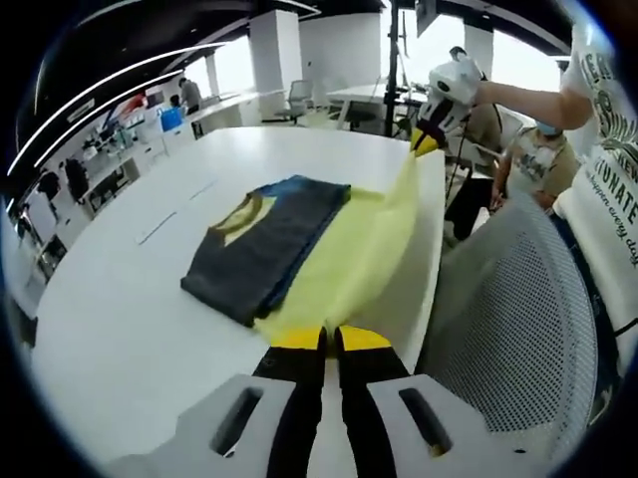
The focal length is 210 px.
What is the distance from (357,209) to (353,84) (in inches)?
181.40

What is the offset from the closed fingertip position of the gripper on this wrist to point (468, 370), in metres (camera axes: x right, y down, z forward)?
(0.134, 0.075, 0.012)

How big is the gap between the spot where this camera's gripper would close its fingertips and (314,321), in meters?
0.126

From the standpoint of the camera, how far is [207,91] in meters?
4.020

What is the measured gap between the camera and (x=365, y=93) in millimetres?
1894

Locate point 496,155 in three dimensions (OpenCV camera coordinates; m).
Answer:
(1.276, -0.619, 1.128)

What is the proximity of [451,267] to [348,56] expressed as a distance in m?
4.848

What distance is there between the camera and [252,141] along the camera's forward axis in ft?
2.404

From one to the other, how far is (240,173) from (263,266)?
357 mm

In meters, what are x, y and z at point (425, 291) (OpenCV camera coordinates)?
(0.131, 0.073, 0.259)

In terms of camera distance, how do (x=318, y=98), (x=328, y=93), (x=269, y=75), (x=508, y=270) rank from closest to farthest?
1. (x=508, y=270)
2. (x=328, y=93)
3. (x=318, y=98)
4. (x=269, y=75)

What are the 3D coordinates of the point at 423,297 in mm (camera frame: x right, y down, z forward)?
(126, 79, 253)

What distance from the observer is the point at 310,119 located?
3.229m

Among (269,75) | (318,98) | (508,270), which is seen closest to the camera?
(508,270)

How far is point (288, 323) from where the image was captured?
0.238 metres

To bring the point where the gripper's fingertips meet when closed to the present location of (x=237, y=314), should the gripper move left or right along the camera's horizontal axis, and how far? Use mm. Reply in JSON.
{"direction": "left", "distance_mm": 112}

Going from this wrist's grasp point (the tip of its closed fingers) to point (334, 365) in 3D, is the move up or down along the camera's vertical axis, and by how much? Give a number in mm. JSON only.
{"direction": "down", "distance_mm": 89}

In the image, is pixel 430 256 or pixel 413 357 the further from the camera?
pixel 430 256

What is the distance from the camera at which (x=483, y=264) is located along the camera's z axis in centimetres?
20.0

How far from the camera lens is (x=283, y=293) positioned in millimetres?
266

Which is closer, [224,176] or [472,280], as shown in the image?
[472,280]

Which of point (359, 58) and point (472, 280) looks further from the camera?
point (359, 58)

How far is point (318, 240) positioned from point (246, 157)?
45.8 cm

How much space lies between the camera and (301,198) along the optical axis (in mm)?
412

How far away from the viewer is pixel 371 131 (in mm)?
2447

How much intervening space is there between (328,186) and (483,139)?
153.5cm

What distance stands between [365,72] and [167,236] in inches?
184.81
